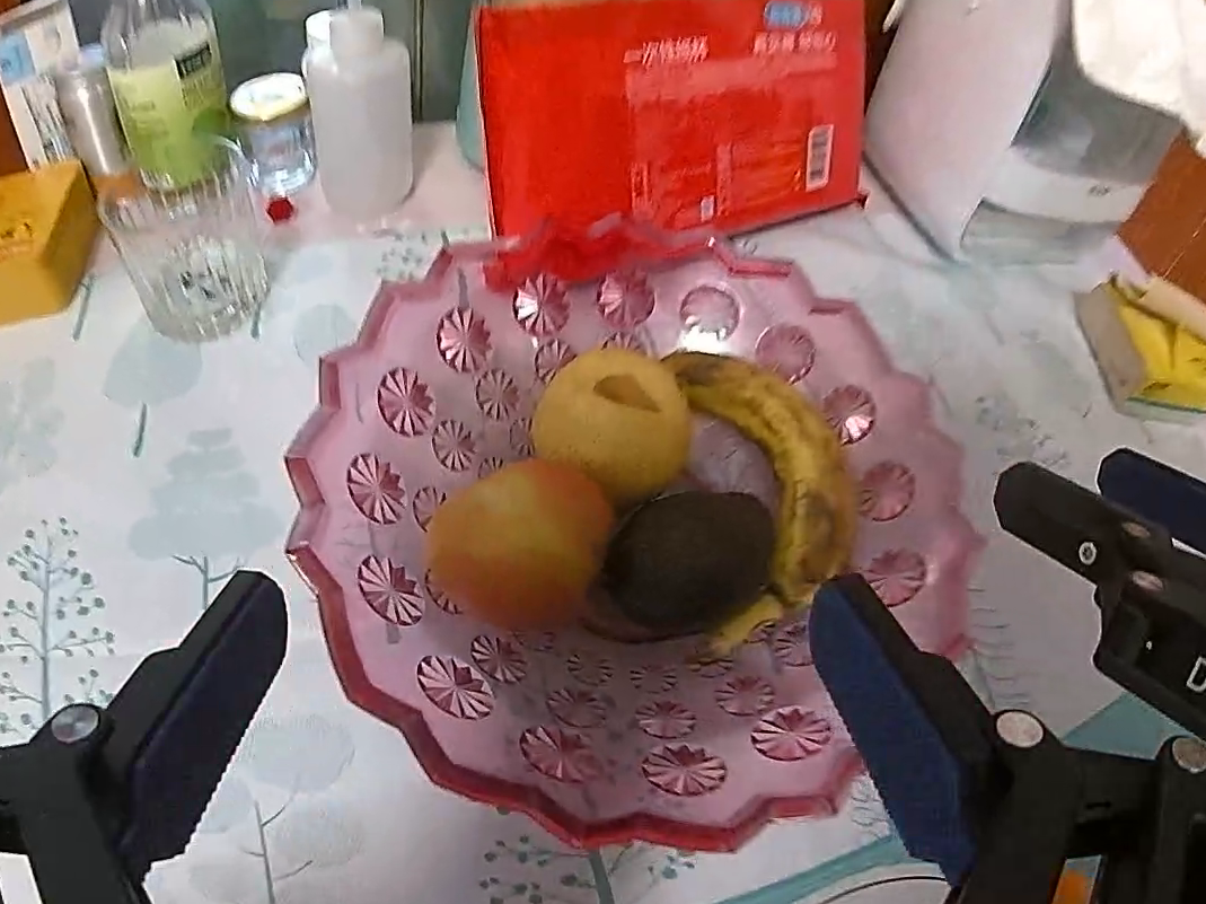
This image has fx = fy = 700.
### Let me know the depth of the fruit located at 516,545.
22.6 cm

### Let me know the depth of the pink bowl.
22.2 cm

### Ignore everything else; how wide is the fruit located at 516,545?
6.0 cm

